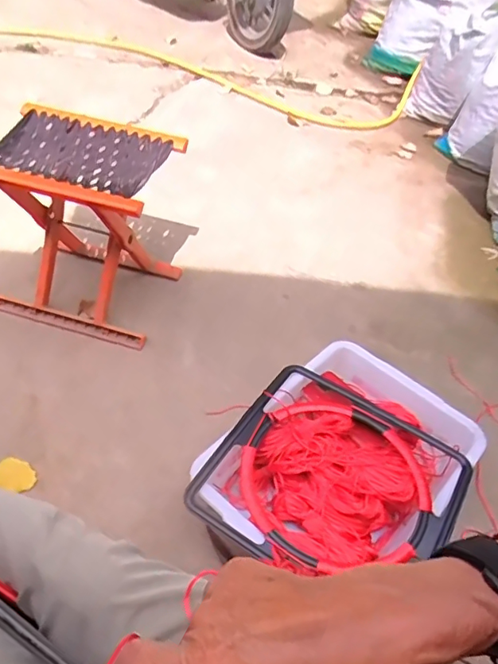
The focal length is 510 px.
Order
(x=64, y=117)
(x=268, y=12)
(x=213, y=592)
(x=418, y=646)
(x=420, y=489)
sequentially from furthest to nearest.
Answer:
1. (x=268, y=12)
2. (x=64, y=117)
3. (x=420, y=489)
4. (x=213, y=592)
5. (x=418, y=646)

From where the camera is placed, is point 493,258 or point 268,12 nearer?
point 493,258

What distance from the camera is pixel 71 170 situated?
32.96 inches

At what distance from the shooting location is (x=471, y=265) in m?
1.38

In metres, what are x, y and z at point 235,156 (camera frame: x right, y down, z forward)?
(-0.048, -0.555, 1.650)

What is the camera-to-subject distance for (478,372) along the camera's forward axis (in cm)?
111.2

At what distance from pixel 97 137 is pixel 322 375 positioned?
1.957 feet

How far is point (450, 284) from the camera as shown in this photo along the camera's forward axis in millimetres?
1336

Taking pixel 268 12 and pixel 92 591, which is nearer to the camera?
pixel 92 591

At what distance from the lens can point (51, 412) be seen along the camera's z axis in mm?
855

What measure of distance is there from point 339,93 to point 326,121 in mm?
287

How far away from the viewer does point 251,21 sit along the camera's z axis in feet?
7.83

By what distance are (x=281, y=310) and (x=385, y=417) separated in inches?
15.29

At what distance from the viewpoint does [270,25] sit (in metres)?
2.32

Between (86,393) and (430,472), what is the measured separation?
630 millimetres

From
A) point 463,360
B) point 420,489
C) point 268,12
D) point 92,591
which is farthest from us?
point 268,12

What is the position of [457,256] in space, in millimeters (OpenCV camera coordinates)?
(545, -194, 1399)

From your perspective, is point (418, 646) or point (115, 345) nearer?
point (418, 646)

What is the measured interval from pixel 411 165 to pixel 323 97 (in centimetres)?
59.6

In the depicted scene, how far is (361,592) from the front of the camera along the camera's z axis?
0.24 metres

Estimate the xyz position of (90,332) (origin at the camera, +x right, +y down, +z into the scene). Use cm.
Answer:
(-32.4, 0.2, 101.2)

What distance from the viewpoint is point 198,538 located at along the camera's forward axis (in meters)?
0.75

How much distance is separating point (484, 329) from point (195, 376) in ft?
2.27
